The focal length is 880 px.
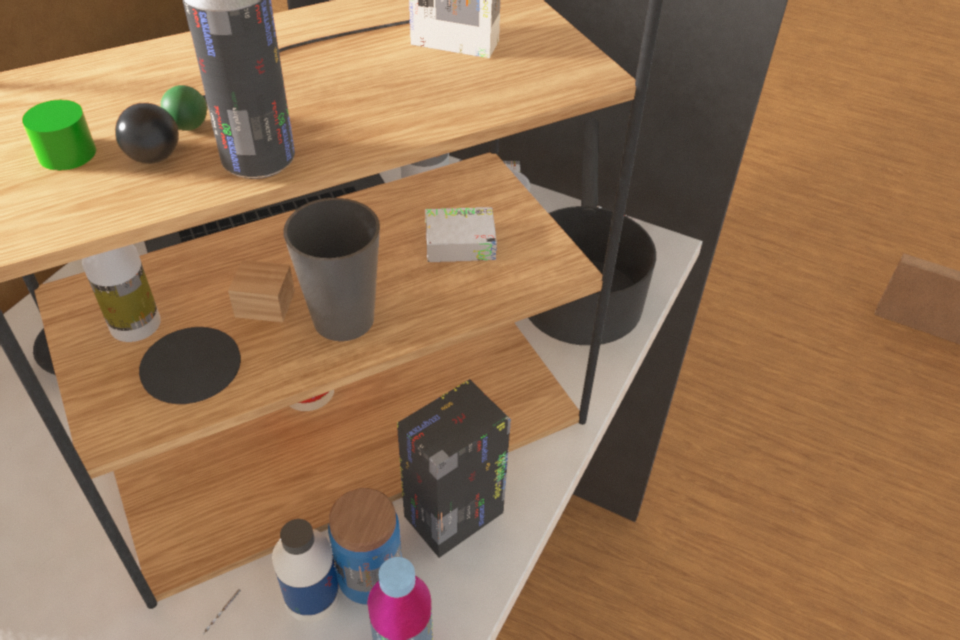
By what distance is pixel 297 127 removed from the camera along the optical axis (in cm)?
67.3

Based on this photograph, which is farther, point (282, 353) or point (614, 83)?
point (282, 353)

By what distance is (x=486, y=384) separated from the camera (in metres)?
1.08

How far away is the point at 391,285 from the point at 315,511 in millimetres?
268

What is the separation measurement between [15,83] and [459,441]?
48.0 centimetres

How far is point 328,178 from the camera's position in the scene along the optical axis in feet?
2.09

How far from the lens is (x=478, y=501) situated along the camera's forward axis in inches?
35.78

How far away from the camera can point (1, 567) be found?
913 mm

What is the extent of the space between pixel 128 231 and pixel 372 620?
39.0 centimetres

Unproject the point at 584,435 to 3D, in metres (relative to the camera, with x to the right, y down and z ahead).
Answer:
(0.124, 0.137, 1.044)

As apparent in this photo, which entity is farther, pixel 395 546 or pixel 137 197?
pixel 395 546

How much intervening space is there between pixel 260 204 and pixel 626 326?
626 mm

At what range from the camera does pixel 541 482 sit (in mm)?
998

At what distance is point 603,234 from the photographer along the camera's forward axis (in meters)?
1.21

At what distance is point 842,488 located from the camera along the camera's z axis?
2059 millimetres

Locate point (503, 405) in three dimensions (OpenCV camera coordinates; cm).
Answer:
(2.8, 10.2, 105.7)

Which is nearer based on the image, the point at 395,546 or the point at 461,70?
the point at 461,70
